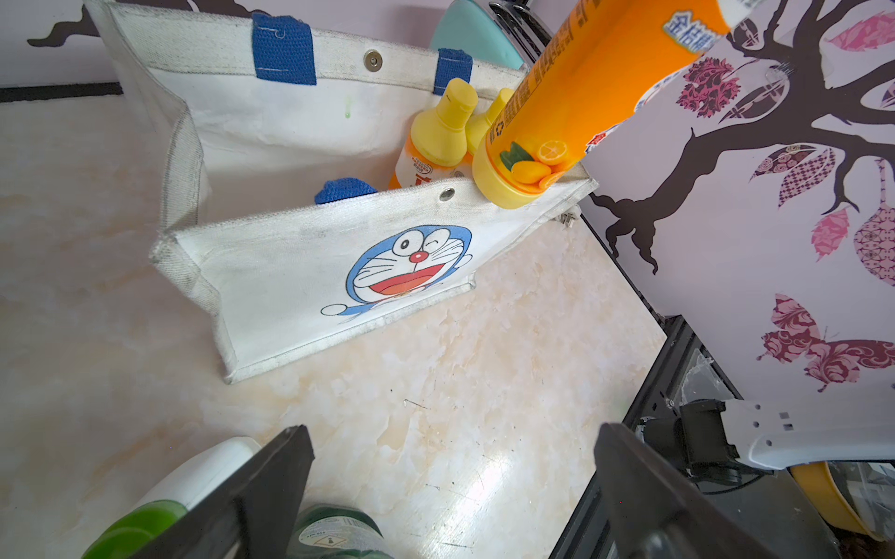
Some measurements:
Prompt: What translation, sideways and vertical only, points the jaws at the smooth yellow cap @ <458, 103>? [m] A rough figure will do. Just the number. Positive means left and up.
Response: [-0.01, +0.08]

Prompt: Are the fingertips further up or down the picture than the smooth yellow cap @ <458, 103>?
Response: down

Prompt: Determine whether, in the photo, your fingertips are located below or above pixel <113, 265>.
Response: below

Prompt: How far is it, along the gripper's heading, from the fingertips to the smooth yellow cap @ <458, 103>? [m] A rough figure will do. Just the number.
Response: 0.22

